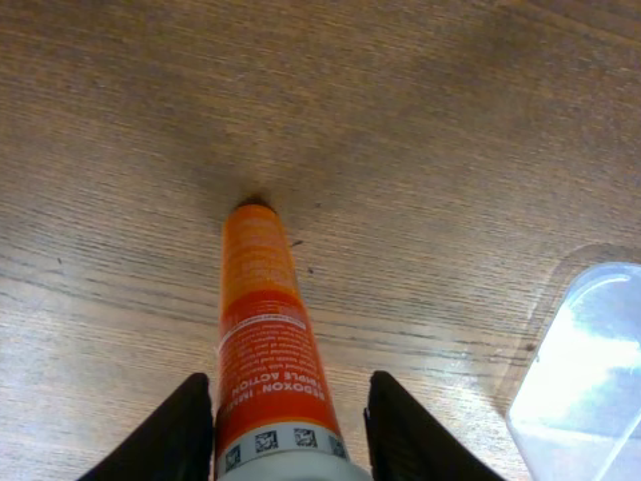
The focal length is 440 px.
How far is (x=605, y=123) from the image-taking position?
189mm

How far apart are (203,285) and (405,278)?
98 millimetres

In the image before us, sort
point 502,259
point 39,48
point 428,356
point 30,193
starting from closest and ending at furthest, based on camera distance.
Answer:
1. point 39,48
2. point 30,193
3. point 502,259
4. point 428,356

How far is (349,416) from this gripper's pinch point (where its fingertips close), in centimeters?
17.0

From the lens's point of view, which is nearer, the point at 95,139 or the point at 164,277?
the point at 95,139

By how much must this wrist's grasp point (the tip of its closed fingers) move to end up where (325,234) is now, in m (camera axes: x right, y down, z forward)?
(0.009, -0.037, 0.108)

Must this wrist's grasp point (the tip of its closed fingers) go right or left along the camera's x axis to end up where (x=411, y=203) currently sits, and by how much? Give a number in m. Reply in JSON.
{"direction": "right", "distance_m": 0.048}

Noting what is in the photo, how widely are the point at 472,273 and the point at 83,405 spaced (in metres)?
0.223

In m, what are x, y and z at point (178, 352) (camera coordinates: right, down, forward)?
(-0.075, 0.059, 0.225)

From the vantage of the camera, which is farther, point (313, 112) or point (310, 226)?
point (310, 226)

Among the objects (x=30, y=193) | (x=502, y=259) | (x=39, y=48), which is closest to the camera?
(x=39, y=48)

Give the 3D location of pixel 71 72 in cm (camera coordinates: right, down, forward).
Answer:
(-10.0, -6.7, 16.7)

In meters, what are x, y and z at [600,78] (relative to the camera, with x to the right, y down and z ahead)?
(0.113, -0.066, 0.181)

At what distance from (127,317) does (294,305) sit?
131mm

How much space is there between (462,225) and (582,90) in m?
0.072

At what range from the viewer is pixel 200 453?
0.082m

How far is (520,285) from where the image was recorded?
0.719ft

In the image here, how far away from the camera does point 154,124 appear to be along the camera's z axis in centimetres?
17.8

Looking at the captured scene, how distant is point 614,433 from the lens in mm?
265

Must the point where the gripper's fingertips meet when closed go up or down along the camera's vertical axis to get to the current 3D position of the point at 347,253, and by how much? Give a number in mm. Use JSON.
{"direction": "up", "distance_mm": 28}

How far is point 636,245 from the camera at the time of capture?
213mm

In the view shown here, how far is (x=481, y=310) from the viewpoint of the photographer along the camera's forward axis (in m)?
0.224

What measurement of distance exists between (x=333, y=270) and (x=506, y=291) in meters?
0.088

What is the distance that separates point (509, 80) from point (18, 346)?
268 mm

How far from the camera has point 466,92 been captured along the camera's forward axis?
7.11 inches

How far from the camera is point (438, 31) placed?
170 millimetres
